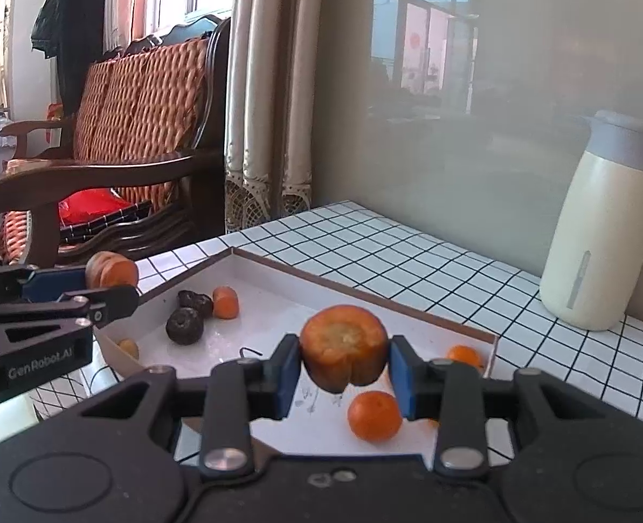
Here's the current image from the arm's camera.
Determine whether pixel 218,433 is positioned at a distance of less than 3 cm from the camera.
No.
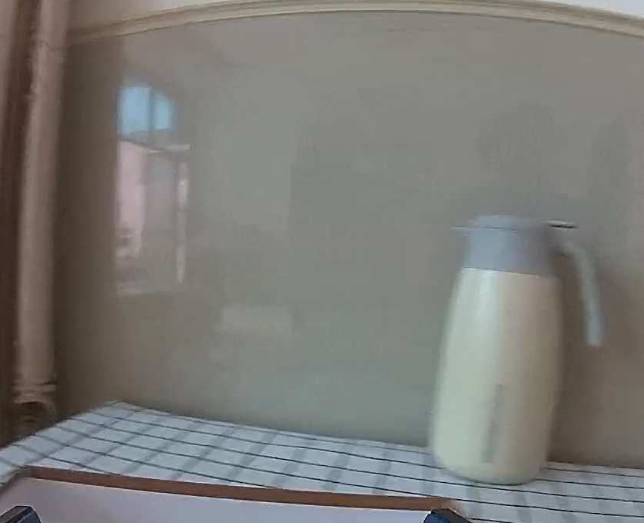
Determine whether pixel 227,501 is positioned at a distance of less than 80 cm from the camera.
Yes.
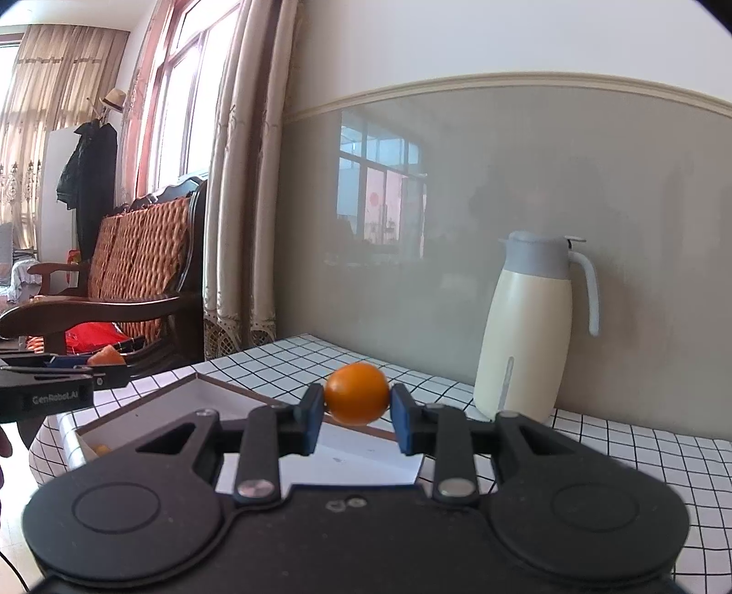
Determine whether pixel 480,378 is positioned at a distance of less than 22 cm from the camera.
No.
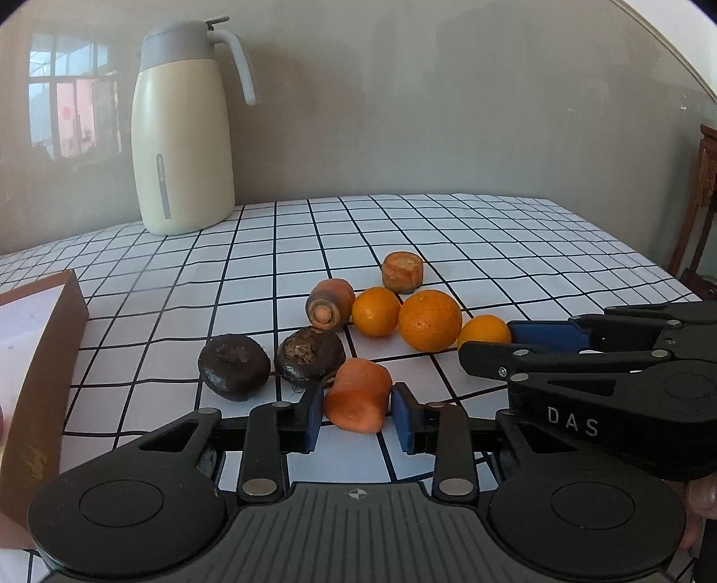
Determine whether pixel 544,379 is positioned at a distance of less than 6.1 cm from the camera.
No.
